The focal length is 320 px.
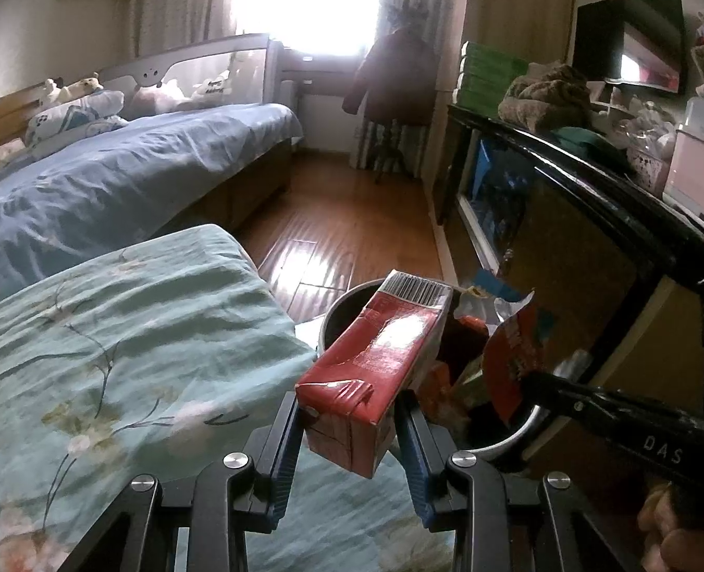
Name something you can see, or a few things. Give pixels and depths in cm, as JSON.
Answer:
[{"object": "green floral bedspread", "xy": [84, 357], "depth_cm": 18.1}, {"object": "dark cabinet", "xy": [579, 258], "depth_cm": 36.5}]

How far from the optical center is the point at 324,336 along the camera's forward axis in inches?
9.76

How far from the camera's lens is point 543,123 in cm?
69.3

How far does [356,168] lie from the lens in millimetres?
2291

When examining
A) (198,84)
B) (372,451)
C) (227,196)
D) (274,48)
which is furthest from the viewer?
(198,84)

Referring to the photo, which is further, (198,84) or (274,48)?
(198,84)

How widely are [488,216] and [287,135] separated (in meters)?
1.141

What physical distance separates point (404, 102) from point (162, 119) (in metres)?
1.395

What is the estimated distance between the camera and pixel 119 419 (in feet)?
0.491

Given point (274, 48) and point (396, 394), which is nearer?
point (396, 394)

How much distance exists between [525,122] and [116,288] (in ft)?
3.420

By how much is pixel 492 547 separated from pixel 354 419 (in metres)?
0.056

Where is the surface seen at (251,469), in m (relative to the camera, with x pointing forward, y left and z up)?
(0.070, 0.026, -0.047)

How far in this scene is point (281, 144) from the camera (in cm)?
148.5

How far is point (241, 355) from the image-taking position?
0.681 ft

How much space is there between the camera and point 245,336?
22.1 cm

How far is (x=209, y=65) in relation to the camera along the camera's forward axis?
146.2 cm

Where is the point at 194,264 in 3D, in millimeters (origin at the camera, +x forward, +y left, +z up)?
(284, 151, 23)
